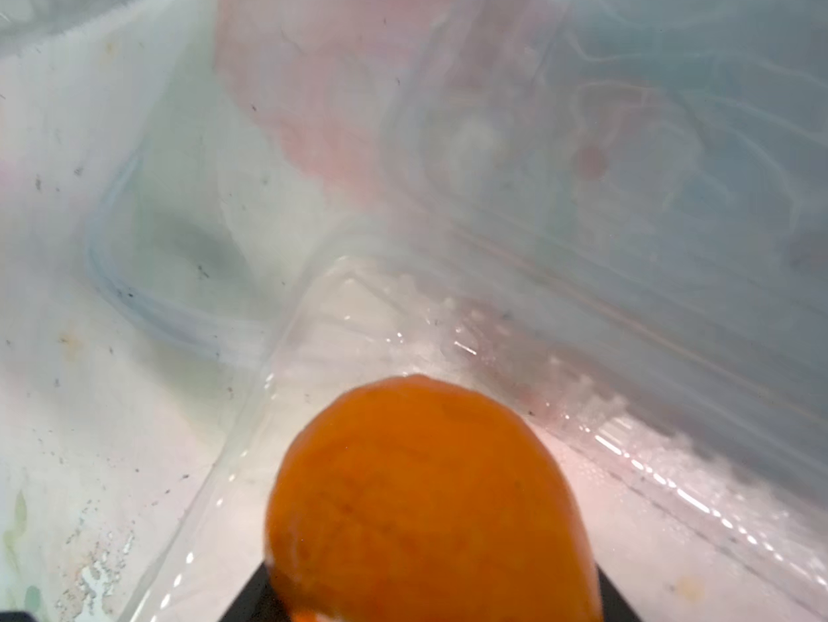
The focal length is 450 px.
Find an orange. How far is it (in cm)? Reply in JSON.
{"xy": [432, 559], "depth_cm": 6.2}
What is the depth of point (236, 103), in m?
0.175
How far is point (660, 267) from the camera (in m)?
0.112
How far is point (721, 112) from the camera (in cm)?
10.4
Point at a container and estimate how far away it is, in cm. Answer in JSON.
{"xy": [706, 238], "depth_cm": 10.7}
